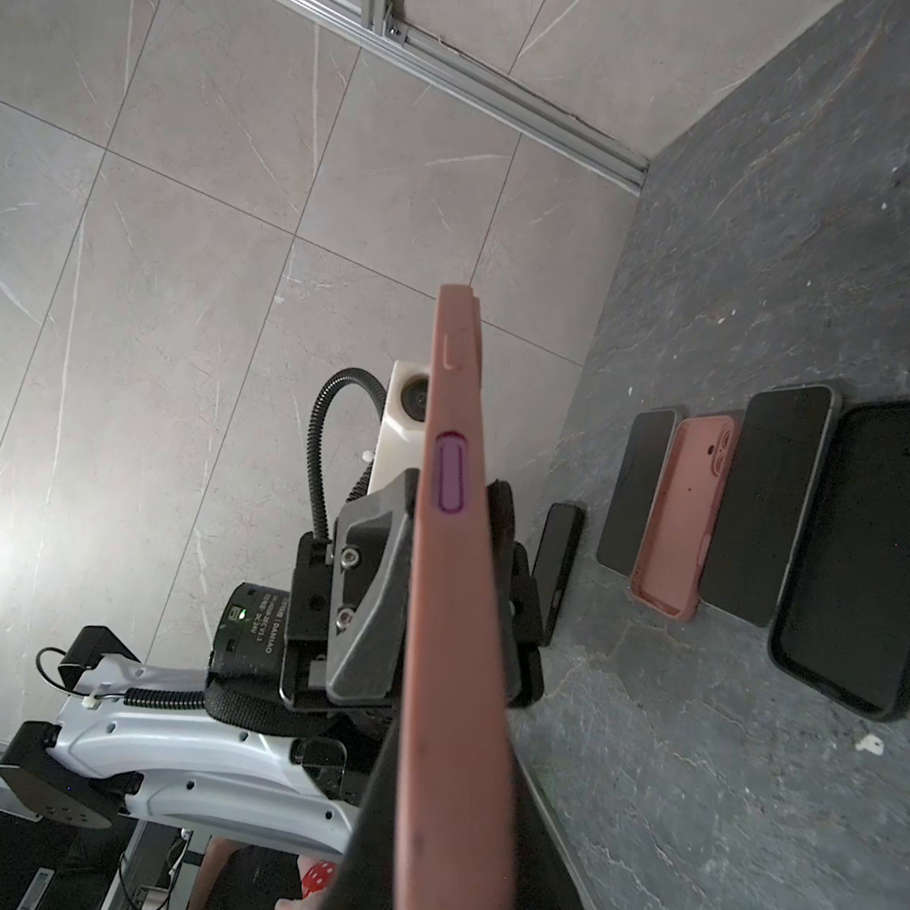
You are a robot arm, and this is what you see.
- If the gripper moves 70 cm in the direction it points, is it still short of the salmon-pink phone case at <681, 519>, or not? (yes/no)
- No.
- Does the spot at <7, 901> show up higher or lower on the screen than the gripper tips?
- Lower.
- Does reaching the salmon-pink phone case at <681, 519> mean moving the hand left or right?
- Right.
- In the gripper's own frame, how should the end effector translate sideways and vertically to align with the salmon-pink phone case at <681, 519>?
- 19.3 cm to the right and 15.8 cm down.
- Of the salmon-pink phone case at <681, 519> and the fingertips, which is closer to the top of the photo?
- The salmon-pink phone case at <681, 519>.
